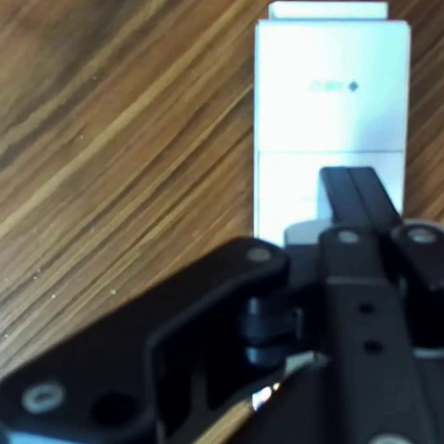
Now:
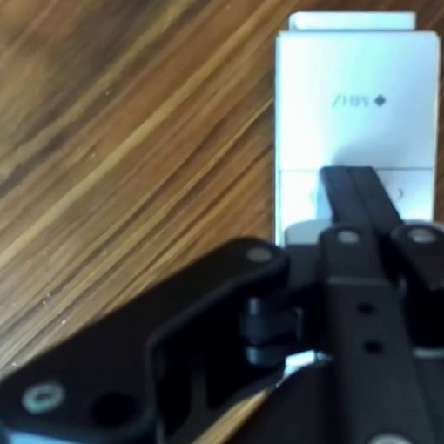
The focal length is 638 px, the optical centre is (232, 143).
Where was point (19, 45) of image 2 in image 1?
[10, 31]
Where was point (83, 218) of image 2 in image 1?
[72, 197]
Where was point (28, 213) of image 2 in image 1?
[19, 192]
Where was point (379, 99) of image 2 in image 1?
[352, 85]
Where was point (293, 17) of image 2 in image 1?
[272, 6]
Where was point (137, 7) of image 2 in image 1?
out of view
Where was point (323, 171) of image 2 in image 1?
moved
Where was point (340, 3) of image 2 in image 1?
out of view
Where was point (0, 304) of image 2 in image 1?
out of view
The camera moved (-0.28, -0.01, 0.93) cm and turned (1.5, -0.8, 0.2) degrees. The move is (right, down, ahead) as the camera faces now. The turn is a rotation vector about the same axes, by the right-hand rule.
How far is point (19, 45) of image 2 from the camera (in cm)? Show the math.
In image 1: (10, 31)
Lens distortion: small
Without the rotation = (10, 31) rotated by (-1.5, 0.8, -0.2) degrees = (20, 49)
Parallax in y = 49 - 45 = 4 px, too small to triangulate
Depth ≈ 18.0 cm
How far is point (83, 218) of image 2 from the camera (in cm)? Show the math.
In image 1: (72, 197)
Lens distortion: small
Without the rotation = (72, 197) rotated by (-1.5, 0.8, -0.2) degrees = (81, 214)
Parallax in y = 214 - 218 = -4 px, too small to triangulate
Depth ≈ 18.6 cm
